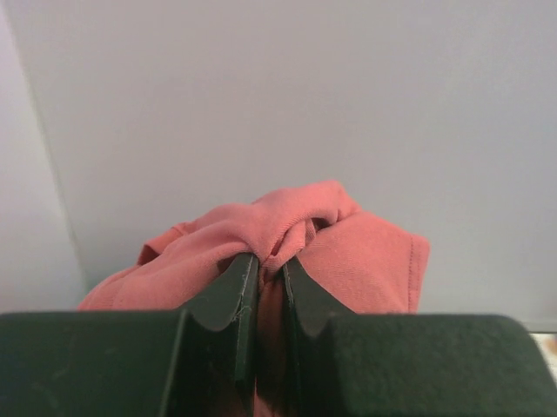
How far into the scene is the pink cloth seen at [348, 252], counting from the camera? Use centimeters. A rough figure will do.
Maybe 15cm.
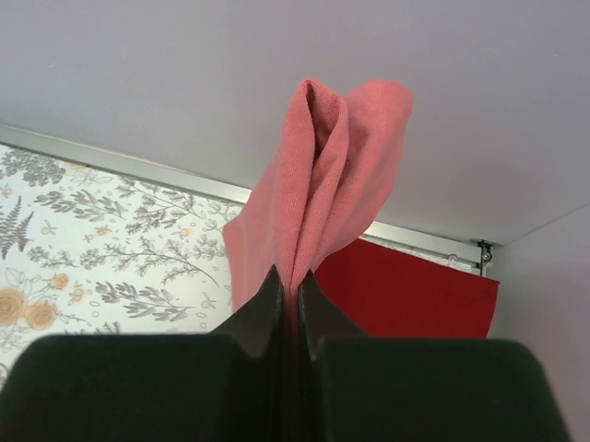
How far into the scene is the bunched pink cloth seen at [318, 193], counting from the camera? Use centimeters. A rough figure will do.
Maybe 13cm.
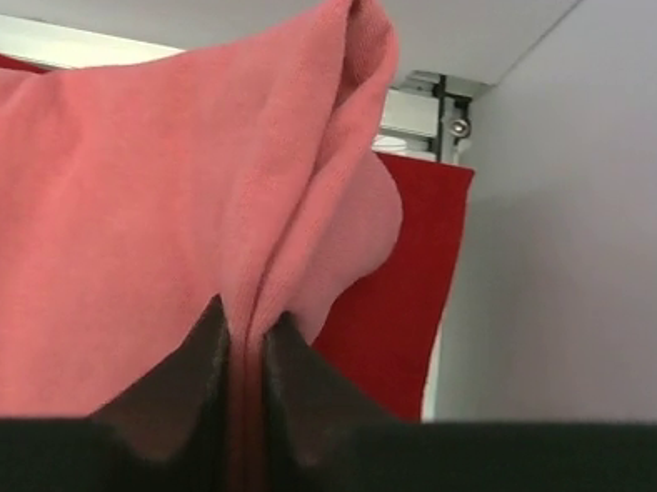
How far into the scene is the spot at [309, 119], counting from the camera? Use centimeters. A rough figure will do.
Maybe 13cm.
